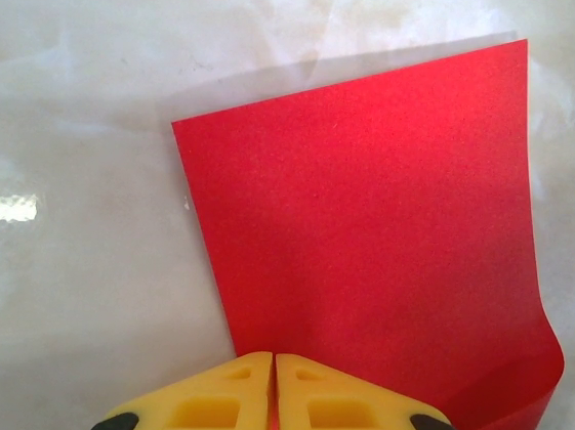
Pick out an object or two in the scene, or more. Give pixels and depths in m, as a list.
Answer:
- red paper (360, 201): 0.096 m
- pale bench (64, 182): 0.072 m

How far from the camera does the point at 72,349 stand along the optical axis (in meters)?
0.08

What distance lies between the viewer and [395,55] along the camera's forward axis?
0.316 ft

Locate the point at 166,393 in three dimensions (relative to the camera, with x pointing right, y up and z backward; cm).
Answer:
(-2.2, -3.2, -7.0)

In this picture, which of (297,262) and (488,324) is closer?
(297,262)

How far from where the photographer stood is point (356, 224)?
9.7 centimetres

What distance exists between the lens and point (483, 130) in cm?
10.9

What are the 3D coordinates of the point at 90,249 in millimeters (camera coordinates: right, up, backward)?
(-37, -7, -75)

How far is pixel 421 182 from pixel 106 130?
7.4 centimetres

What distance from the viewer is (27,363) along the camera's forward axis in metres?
0.07

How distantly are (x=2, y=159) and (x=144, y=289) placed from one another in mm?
34

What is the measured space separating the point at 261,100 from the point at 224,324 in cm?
4.9

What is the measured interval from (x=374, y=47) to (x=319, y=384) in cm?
7.4

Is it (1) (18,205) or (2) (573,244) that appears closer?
(1) (18,205)

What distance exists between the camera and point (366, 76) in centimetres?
9.4

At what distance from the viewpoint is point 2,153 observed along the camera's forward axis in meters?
0.07

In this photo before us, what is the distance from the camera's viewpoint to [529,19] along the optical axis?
0.11 m

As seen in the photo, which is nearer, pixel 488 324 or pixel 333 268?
pixel 333 268
